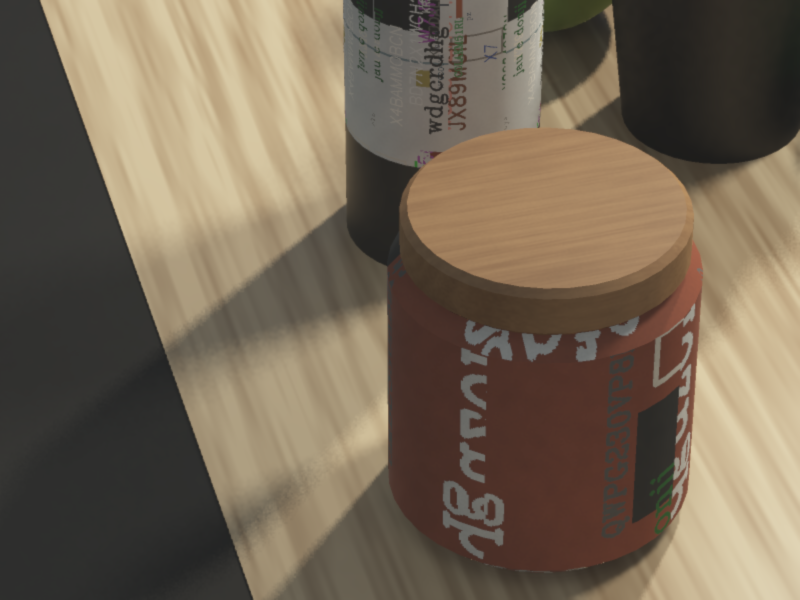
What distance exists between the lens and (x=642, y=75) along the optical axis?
39.82 inches

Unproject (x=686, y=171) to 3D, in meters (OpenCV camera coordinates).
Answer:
(0.092, -0.041, 1.018)

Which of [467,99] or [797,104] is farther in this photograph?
[797,104]

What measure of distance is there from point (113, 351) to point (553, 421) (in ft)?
0.57

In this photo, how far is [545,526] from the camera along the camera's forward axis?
84.5cm

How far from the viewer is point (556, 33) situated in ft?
3.56

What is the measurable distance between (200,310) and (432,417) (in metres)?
0.14

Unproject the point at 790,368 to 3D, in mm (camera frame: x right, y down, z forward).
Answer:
(115, 20, 935)

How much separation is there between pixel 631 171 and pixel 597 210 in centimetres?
2.1

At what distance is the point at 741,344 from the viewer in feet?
3.10

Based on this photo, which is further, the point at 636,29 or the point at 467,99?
the point at 636,29

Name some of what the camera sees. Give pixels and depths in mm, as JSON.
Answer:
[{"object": "jar", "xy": [542, 349], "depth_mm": 813}]

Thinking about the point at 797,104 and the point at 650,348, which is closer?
the point at 650,348

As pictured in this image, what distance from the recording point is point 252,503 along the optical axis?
2.910 feet

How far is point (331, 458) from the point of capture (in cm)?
90.3

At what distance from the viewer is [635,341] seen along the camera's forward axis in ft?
2.68

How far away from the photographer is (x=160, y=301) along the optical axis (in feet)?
3.16

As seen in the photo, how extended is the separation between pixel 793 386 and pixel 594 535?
0.353 ft
